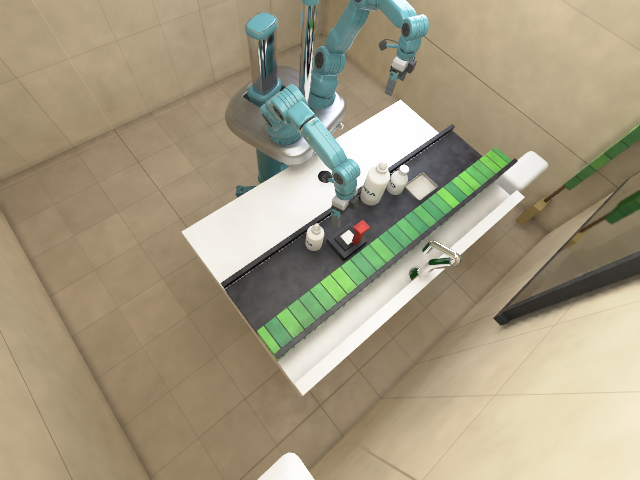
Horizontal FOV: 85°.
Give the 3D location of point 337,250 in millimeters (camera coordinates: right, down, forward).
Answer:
(70, 42, 1387)

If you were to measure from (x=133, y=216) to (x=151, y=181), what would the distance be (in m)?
0.29

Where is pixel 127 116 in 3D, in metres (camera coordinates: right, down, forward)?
(-1.469, -0.942, 2.640)

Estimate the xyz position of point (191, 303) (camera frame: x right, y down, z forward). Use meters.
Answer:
(-0.795, 0.393, 2.141)

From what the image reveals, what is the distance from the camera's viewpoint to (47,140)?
2.38m

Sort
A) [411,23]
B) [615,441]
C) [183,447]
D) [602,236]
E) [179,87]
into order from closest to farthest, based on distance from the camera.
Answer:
[615,441] → [411,23] → [602,236] → [183,447] → [179,87]

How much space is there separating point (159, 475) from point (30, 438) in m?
0.79

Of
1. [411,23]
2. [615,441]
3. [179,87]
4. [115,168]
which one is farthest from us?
[179,87]

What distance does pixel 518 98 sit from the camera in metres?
2.22

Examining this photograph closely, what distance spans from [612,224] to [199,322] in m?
2.06

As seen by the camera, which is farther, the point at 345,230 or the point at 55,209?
the point at 55,209

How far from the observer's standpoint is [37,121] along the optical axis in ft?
7.37

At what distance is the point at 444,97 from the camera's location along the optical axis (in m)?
2.65

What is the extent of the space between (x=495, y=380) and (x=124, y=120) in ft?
9.55

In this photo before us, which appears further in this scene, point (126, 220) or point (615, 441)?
point (126, 220)

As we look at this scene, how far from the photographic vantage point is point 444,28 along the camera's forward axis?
7.700 ft

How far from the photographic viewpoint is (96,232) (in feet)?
7.48

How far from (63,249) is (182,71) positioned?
5.064ft

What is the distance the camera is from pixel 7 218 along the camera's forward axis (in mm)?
2265

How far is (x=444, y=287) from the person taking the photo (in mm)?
2339

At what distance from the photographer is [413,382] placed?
1759 millimetres

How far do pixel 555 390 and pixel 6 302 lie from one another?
2149 mm
